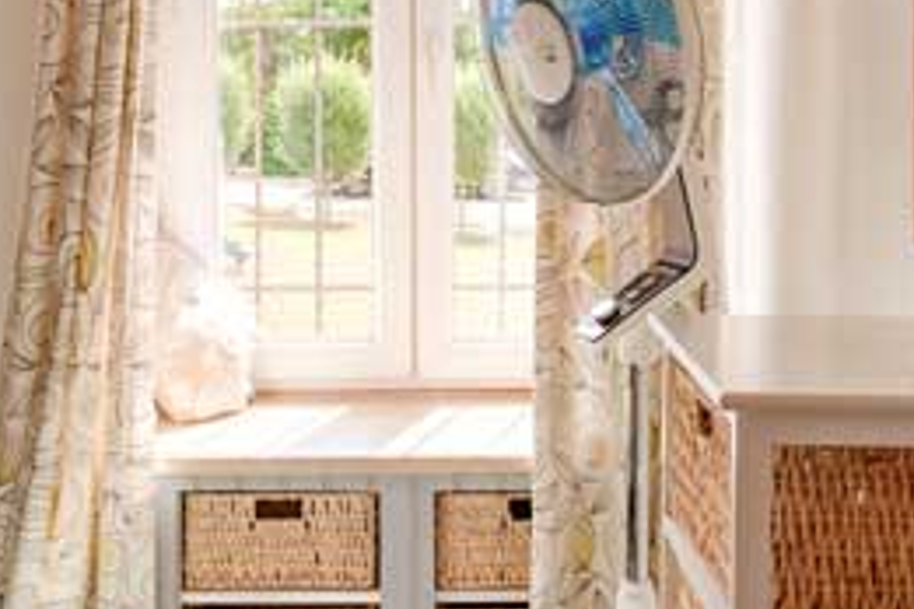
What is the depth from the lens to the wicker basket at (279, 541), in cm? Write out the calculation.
Opposite edges: (179, 541), (377, 541)
Physical size parallel to the image plane ≈ 35.3 cm
Apparent size = 377 - 179 = 198 px
Focal length ≈ 1590 px
Depth = focal length × physical size / apparent size = 1590 × 35.3 / 198 = 283.5 cm
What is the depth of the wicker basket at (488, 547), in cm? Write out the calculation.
Opposite edges: (482, 490), (482, 591)
Physical size parallel to the image plane ≈ 18.1 cm
Apparent size = 591 - 490 = 101 px
Depth = focal length × physical size / apparent size = 1590 × 18.1 / 101 = 284.9 cm
